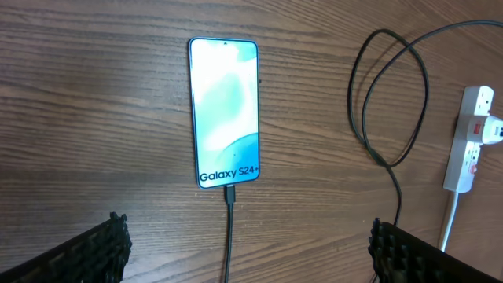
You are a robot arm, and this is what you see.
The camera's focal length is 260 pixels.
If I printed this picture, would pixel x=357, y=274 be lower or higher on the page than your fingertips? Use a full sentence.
In the picture, pixel x=357, y=274 appears lower than the fingertips.

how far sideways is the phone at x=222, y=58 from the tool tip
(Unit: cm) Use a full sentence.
Laterally, the phone at x=222, y=58 lies away from the gripper tips by 3.0 centimeters to the left.

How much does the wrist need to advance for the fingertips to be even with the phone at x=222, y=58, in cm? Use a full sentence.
Measured along the approach axis, the fingertips are short of the phone at x=222, y=58 by 20.5 centimeters.

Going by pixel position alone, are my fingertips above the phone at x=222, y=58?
No.

